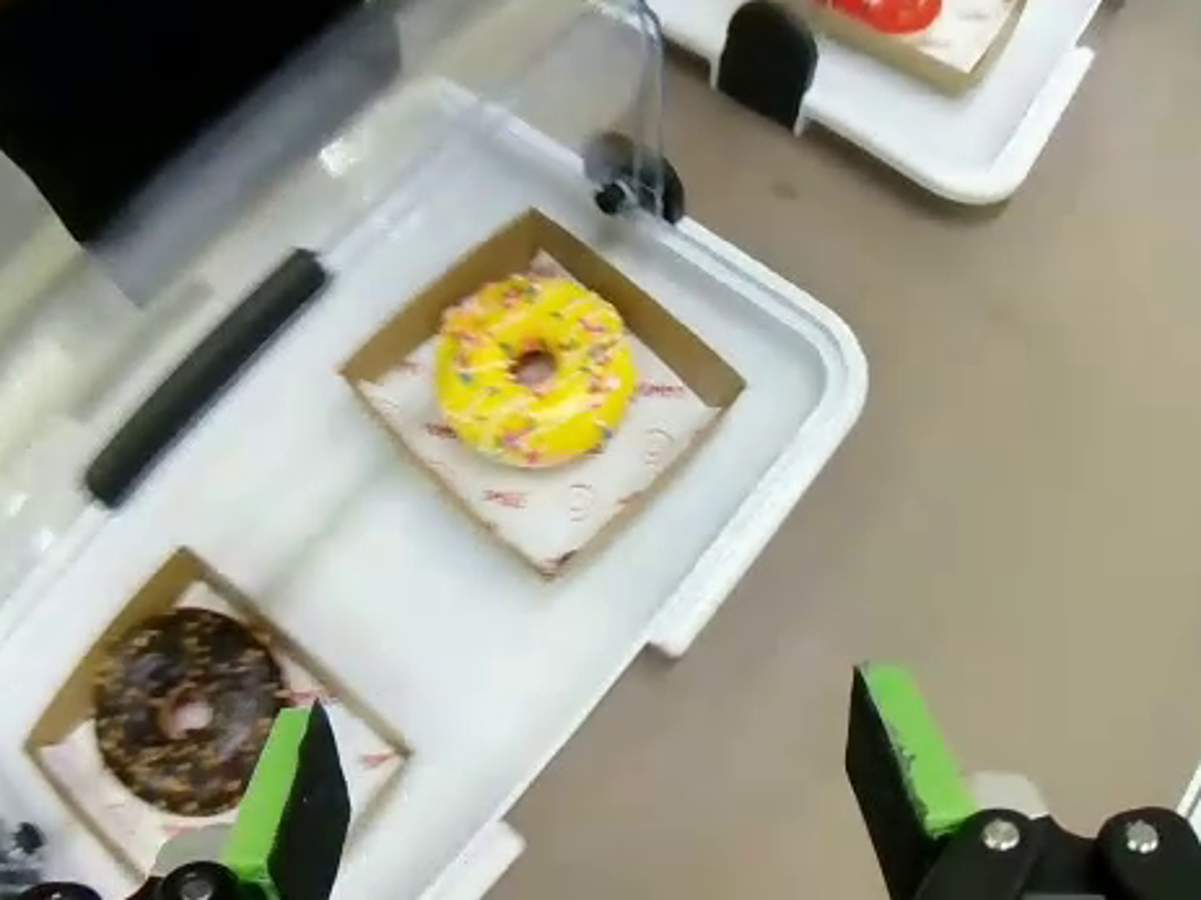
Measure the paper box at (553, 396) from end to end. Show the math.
True span ≈ 14.4 cm
Edge pixels: (438, 281), (652, 495)
Span in the image = √((652 - 438)² + (495 - 281)²) = 303 px
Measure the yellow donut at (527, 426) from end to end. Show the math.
True span ≈ 8.9 cm
Edge pixels: (437, 372), (634, 372)
Span in the image = 634 - 437 = 197 px
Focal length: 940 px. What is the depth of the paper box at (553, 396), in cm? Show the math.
Distance = focal length × true span / span in the image = 940 × 14.4 / 303 = 44.7 cm
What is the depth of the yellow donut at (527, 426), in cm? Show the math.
Distance = focal length × true span / span in the image = 940 × 8.9 / 197 = 42.5 cm
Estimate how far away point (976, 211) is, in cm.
49.3
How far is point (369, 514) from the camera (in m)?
0.427
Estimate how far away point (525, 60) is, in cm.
29.8
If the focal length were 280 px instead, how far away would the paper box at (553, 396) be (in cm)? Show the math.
Distance = focal length × true span / span in the image = 280 × 14.4 / 303 = 13.3 cm
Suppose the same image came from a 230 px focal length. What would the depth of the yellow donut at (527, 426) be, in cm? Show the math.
Distance = focal length × true span / span in the image = 230 × 8.9 / 197 = 10.4 cm
